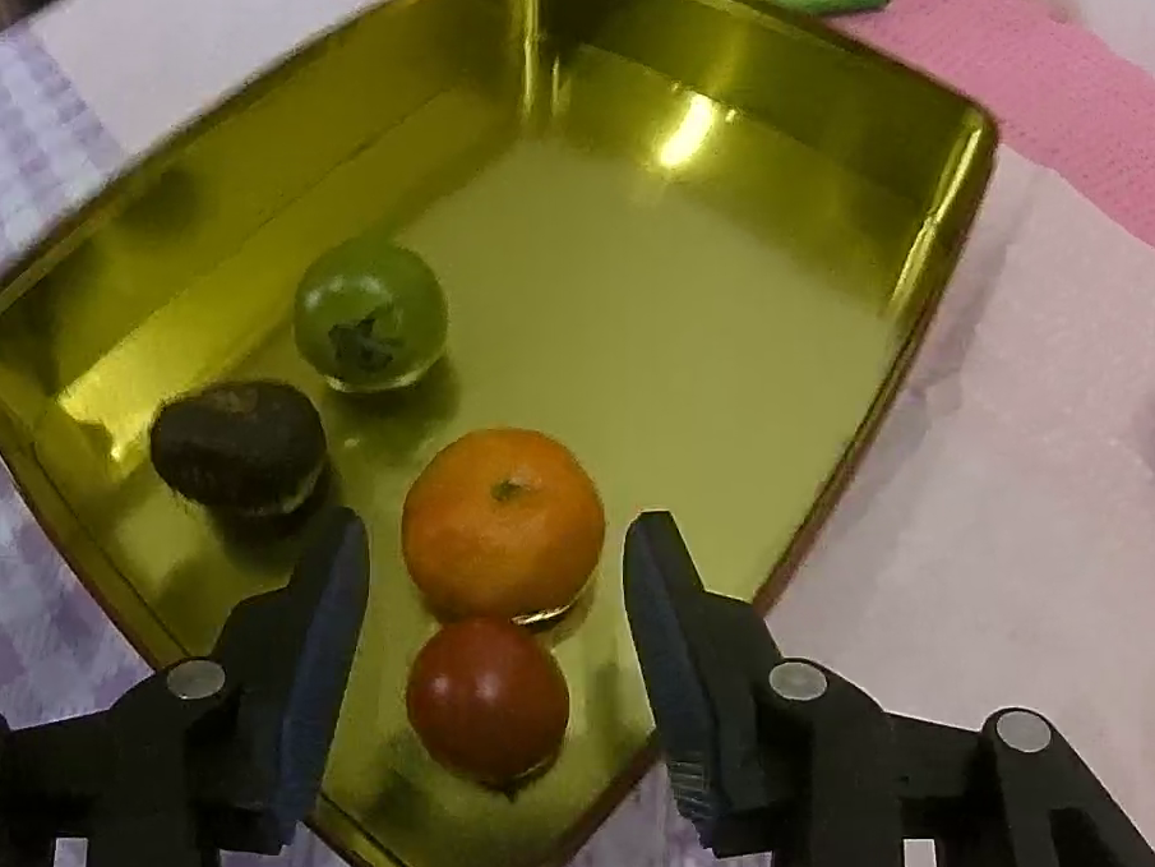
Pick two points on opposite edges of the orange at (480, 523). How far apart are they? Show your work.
Physical size: about 4.0 cm
Opposite edges: (401, 525), (604, 521)
Size in the image = sqrt((604 - 401)^2 + (525 - 521)^2) = 203 px
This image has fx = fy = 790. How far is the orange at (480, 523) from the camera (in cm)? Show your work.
Depth = focal length * physical size / size in the image = 790 * 4.0 / 203 = 15.6 cm
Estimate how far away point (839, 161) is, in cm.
23.9
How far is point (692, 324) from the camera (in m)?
0.208
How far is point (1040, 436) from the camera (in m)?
0.179
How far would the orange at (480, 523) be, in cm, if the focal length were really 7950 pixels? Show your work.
Depth = focal length * physical size / size in the image = 7950 * 4.0 / 203 = 156.7 cm
